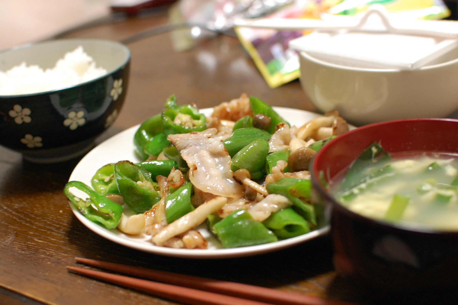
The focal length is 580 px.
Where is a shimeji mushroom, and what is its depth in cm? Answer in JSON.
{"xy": [323, 127], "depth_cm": 50.4}
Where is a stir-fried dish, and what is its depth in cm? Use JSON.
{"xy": [212, 176], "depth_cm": 41.6}
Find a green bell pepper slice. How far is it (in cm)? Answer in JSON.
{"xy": [242, 230], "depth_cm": 37.0}
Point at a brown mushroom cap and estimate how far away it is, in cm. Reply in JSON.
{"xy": [300, 159], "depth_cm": 42.0}
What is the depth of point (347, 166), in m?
0.365
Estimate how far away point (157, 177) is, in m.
0.452
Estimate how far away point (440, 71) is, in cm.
47.0
